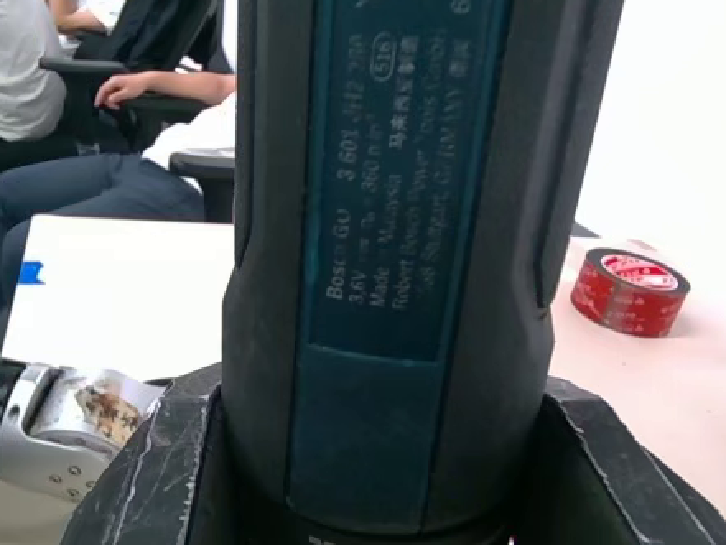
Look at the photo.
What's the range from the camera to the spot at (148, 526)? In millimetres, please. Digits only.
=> 56
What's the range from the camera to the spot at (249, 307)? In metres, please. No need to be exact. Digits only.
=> 0.06
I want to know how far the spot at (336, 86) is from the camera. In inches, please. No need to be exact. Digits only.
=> 2
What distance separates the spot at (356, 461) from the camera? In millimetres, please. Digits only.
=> 65
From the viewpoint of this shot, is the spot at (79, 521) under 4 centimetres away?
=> No.
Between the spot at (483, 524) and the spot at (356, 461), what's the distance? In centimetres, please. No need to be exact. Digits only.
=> 2
